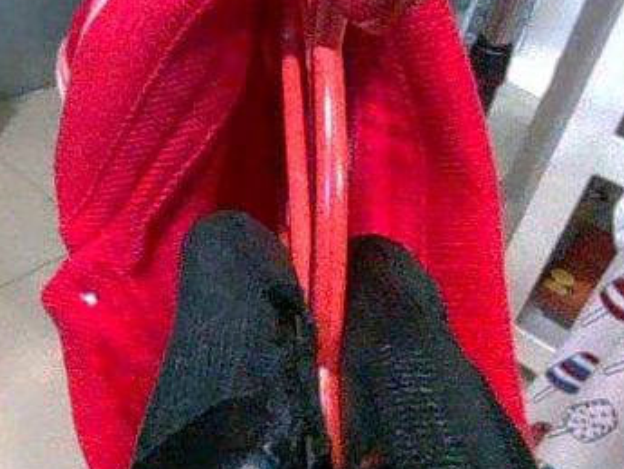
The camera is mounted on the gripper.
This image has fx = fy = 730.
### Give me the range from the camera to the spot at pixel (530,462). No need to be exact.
The spot at pixel (530,462) sits about 3in away.

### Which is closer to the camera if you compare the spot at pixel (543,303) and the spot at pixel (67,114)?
The nearer one is the spot at pixel (67,114).

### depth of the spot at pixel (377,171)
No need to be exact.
I'd estimate 4in.

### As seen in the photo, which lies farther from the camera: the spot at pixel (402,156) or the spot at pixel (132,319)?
That's the spot at pixel (132,319).

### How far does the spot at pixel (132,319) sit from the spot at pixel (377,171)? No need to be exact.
Best guess: 2in.

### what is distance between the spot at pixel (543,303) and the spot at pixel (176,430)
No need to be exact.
About 48in.

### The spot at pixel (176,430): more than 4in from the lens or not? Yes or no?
no

